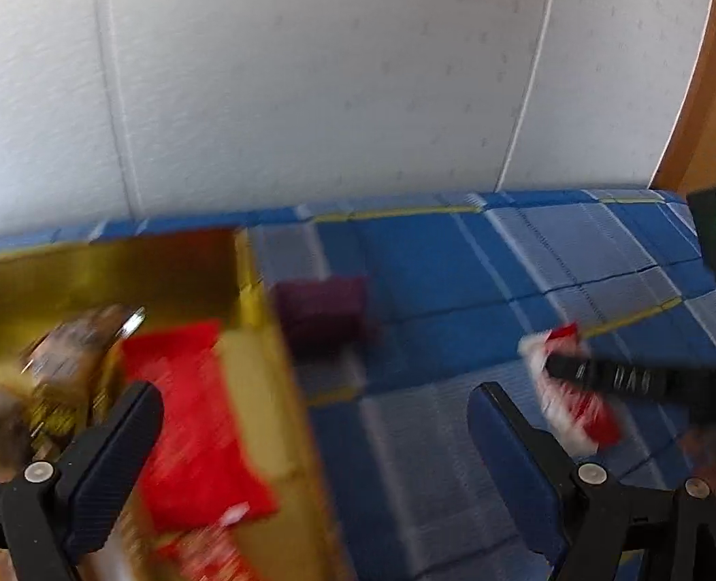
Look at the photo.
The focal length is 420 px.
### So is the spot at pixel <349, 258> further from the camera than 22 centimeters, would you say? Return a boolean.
true

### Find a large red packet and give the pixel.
<202, 419>

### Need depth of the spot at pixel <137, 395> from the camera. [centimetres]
9.1

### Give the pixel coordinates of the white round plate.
not in this picture

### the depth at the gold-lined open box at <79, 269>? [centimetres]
22.4

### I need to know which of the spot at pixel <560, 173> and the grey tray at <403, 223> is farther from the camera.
not in this picture

